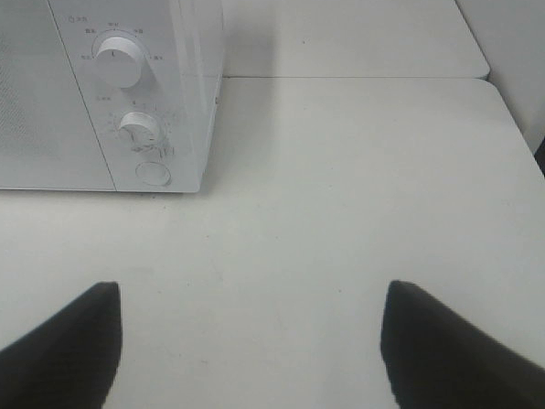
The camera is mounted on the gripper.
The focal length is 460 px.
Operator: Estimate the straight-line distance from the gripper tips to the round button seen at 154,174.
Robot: 0.38m
